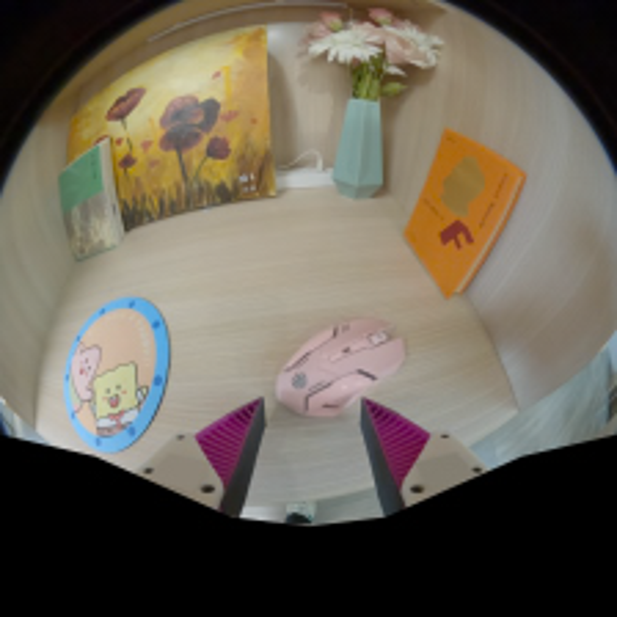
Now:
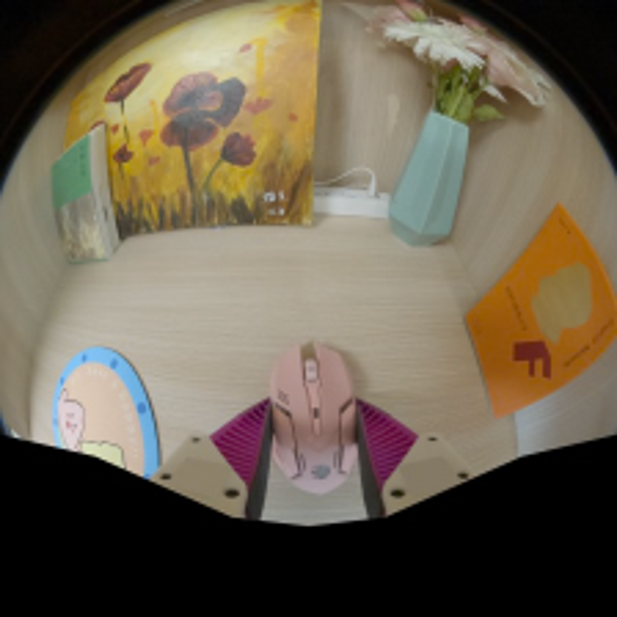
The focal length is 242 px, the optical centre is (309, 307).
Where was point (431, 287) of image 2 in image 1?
[372, 221]
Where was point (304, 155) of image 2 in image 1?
[264, 146]
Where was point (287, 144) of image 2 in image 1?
[252, 140]
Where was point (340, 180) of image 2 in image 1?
[296, 163]
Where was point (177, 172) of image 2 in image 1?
[173, 169]
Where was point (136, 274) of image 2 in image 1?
[145, 247]
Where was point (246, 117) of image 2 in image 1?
[222, 124]
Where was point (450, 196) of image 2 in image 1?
[374, 155]
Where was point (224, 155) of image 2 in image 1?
[208, 153]
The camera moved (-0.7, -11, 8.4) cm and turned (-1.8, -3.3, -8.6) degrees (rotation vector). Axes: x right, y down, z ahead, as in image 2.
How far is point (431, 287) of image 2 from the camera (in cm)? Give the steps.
Match in image 1: (372, 221)
Lens distortion: too large to triangulate
Depth by eye ≈ 28.0 cm
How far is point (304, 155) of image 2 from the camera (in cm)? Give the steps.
Match in image 1: (264, 146)
Lens distortion: too large to triangulate
Depth by eye ≈ 25.2 cm
